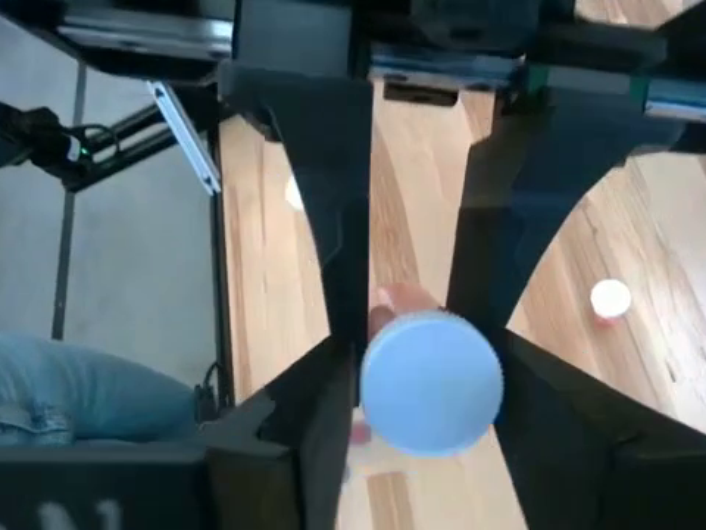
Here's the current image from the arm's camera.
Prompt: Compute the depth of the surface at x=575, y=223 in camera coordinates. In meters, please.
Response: Maybe 0.425 meters.

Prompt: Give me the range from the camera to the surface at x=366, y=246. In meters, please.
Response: 0.108 meters.

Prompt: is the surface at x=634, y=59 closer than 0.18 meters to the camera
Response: yes

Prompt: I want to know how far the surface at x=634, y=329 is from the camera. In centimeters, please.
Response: About 37.9 centimeters.

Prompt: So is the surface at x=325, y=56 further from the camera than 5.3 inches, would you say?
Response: no

